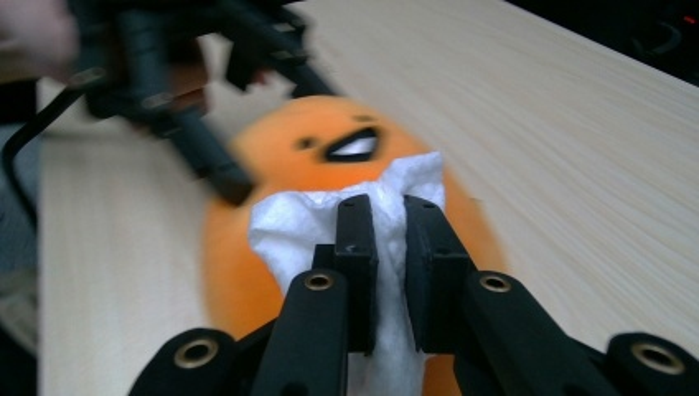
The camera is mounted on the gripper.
Judging by eye, the white wipe at (x=297, y=226) is 9.0 cm from the camera.
The white wipe at (x=297, y=226) lies at a distance from the spot at (x=650, y=106) of about 41.8 cm.
Of the pair the spot at (x=638, y=63) and the spot at (x=150, y=334), the one farther out is the spot at (x=638, y=63).
The spot at (x=498, y=302) has a depth from the camera of 6.1 cm.
